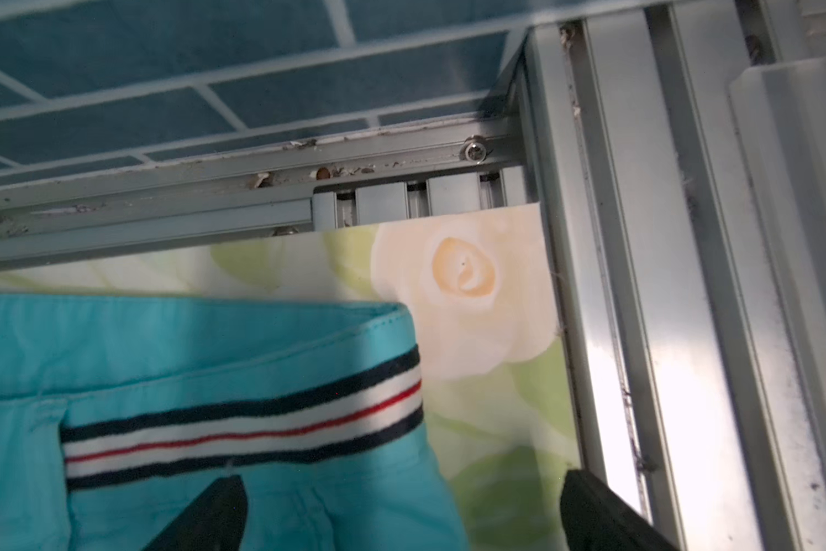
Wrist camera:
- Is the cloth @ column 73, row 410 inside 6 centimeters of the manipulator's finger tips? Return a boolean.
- false
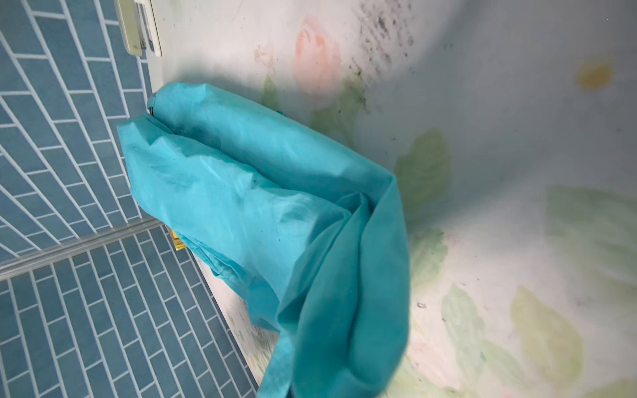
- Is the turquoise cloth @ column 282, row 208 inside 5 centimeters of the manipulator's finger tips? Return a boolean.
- false
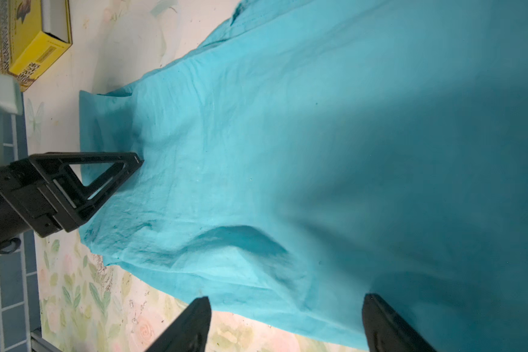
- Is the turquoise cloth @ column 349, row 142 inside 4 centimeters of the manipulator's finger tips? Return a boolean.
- false
